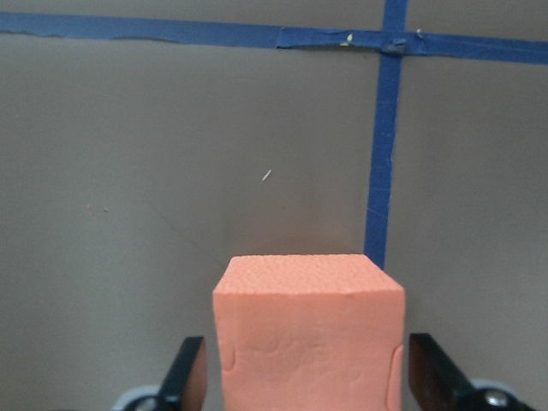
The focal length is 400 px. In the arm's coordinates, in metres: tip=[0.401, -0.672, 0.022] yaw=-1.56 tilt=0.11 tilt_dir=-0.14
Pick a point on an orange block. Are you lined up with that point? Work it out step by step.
Orange block: pixel (309, 324)
Going straight down, the gripper lands at: (305, 349)
Offset right in the image ≈ -0.002 m
Offset up in the image ≈ 0.022 m
Image right, in the arm's axes = (cos(yaw), sin(yaw)) = (cos(-1.56), sin(-1.56)) = (0.011, -1.000)
Image up, in the arm's axes = (-sin(yaw), cos(yaw)) = (1.000, 0.011)
Move = offset right × image right + offset up × image up = -0.002 × (0.011, -1.000) + 0.022 × (1.000, 0.011) = (0.022, 0.002) m
Target = tip + move = (0.401, -0.672) + (0.022, 0.002) = (0.423, -0.670) m
Distance to move = √(0.022² + 0.002²) = 0.022 m
Lined up (within 0.02 m)? 0.022 ≥ 0.02, so no
